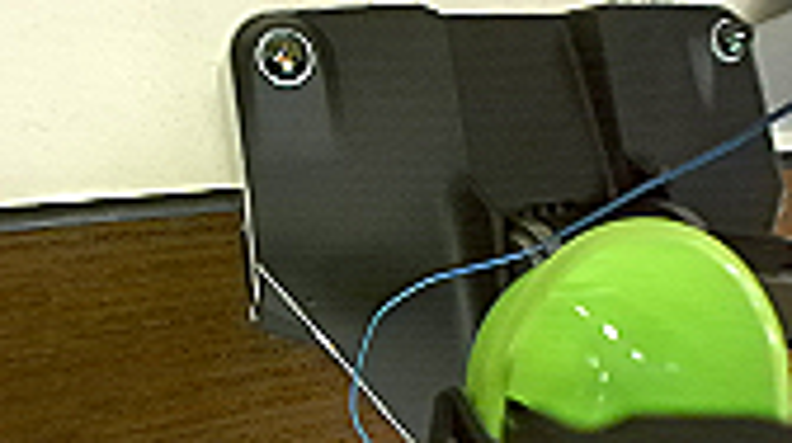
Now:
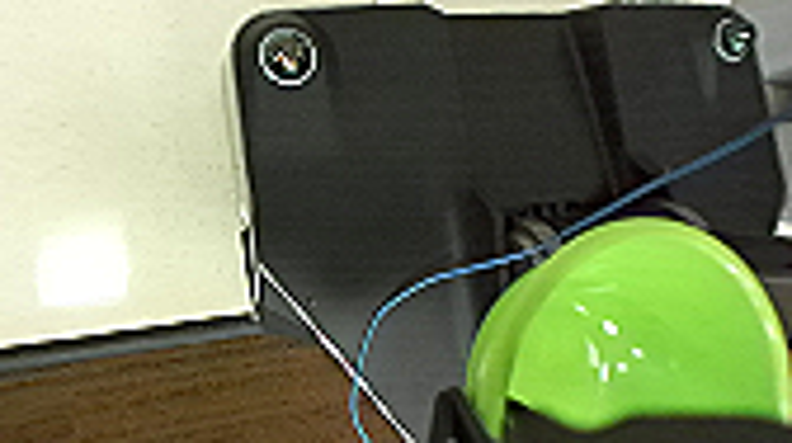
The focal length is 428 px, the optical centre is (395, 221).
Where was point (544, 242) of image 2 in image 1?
[543, 242]
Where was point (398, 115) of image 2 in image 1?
[396, 116]
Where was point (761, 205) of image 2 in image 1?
[758, 204]
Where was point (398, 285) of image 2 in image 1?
[397, 285]
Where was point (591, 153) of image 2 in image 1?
[589, 153]
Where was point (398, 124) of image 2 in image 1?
[396, 125]
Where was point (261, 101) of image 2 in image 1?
[260, 101]
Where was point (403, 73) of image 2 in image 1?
[401, 74]
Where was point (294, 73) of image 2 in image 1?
[291, 73]
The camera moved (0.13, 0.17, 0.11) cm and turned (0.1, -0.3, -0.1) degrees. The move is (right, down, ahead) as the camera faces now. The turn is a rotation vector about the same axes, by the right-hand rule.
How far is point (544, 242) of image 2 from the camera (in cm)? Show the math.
In image 1: (543, 242)
Lens distortion: small
Corrected for the turn = (543, 242) rotated by (-0.1, 0.3, 0.1) degrees = (545, 243)
Parallax in x = 545 - 544 = 1 px, too small to triangulate
Depth ≈ 36.6 cm
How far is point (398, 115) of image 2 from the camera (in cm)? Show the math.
In image 1: (396, 116)
Lens distortion: small
Corrected for the turn = (396, 116) rotated by (-0.1, 0.3, 0.1) degrees = (398, 117)
Parallax in y = 117 - 115 = 2 px, too small to triangulate
Depth ≈ 43.2 cm
